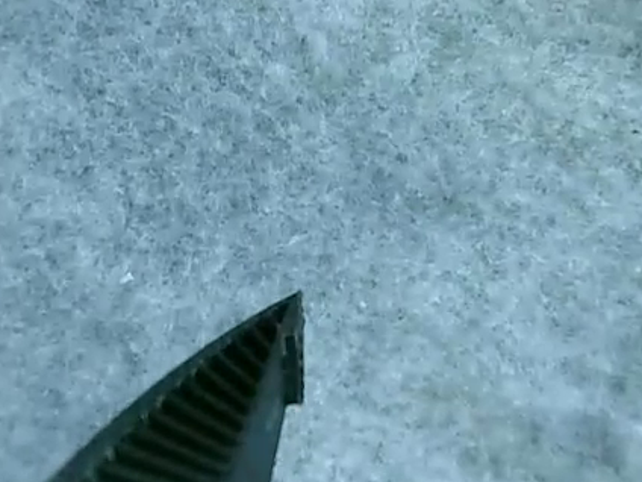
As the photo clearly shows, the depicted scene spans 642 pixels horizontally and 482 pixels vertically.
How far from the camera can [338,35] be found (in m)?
0.158

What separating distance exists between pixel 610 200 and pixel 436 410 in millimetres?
63

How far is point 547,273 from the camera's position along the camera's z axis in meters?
0.153

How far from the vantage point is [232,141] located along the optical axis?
0.505ft

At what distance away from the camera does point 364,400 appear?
148 mm

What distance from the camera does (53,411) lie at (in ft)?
0.484

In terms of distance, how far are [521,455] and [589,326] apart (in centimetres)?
3.2

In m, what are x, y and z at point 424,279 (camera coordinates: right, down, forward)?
(0.023, 0.009, 0.152)

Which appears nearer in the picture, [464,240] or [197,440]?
[197,440]

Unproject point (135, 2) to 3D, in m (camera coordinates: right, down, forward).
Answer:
(-0.042, -0.055, 0.157)

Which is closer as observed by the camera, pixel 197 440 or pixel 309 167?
pixel 197 440

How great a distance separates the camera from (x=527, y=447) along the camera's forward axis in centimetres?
14.8

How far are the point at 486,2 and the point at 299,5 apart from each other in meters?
0.045

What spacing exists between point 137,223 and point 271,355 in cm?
5.2

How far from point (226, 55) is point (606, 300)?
0.103 m

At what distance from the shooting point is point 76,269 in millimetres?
150

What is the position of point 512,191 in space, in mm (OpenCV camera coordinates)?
(44, -11, 155)

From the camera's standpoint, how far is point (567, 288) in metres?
0.153

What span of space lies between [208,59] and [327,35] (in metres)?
0.028

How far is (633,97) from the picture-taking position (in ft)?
0.523
